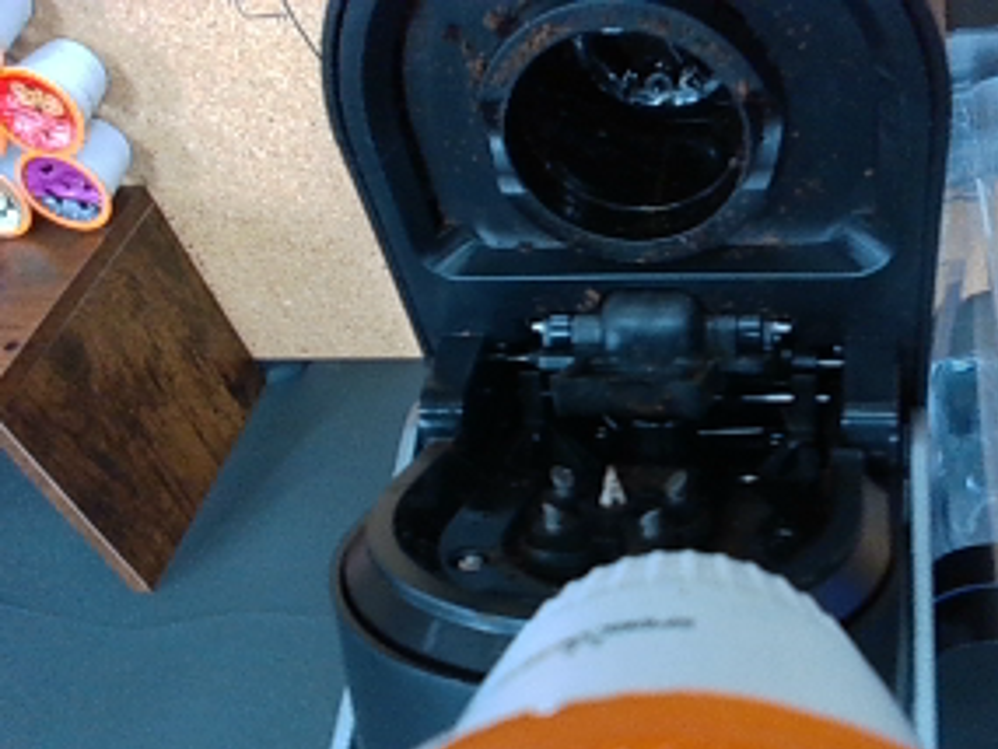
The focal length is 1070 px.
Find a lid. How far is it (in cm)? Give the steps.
Position in the image: (551, 155)
Edge pixels: (365, 201), (936, 201)
Size in pixels = 936 − 365 = 571 px
Actual size ≈ 11.7 cm
Distance = focal length × actual size ÷ size in pixels = 1070 × 11.7 ÷ 571 = 21.9 cm
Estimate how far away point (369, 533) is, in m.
0.196
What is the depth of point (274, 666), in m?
0.543
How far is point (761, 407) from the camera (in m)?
0.241
